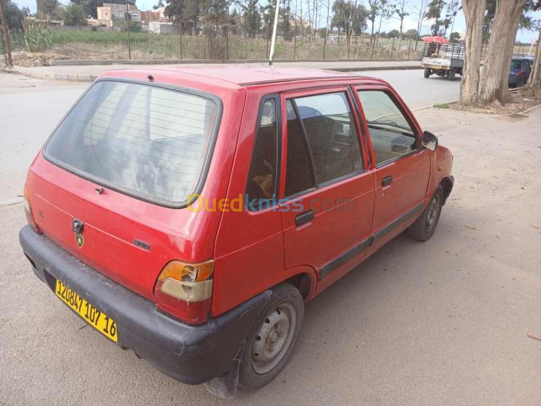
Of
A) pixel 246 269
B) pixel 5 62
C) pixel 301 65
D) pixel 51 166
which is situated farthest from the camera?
pixel 301 65

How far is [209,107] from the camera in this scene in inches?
82.5

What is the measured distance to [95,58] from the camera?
23.6 metres

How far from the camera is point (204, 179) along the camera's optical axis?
1.95 m

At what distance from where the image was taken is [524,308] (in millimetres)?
3418

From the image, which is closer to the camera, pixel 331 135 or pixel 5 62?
pixel 331 135

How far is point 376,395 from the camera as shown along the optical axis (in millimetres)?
2445

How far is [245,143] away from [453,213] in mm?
4169

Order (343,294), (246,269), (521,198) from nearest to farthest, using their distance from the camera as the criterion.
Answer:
(246,269)
(343,294)
(521,198)

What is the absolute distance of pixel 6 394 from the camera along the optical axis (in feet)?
7.45

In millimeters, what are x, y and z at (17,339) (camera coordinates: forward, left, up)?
(2674, 1625, -877)

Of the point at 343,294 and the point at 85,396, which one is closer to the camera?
the point at 85,396

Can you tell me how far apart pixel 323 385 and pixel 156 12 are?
3195 inches

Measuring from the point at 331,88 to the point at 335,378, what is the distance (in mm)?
1843

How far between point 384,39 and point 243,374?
170 feet

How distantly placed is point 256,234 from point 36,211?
1452 millimetres

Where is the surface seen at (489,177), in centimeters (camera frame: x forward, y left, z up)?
(691, -363, 42)

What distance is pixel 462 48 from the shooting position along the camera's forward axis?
26562 mm

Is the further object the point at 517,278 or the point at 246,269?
the point at 517,278

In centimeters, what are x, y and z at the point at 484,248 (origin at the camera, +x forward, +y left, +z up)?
(446, -229, -49)

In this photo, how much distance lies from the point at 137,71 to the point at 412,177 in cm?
239

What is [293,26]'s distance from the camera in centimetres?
3912

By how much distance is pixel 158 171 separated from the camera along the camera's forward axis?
209cm
